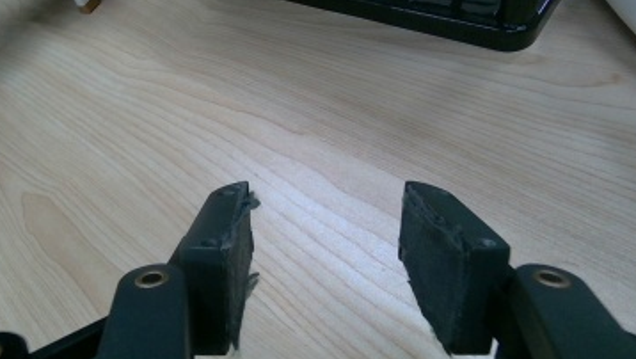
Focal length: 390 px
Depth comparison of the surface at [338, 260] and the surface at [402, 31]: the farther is the surface at [402, 31].
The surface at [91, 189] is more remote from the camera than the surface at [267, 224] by 1.6 inches.
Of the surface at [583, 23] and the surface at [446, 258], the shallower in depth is the surface at [446, 258].
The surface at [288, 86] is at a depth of 9.3 inches.
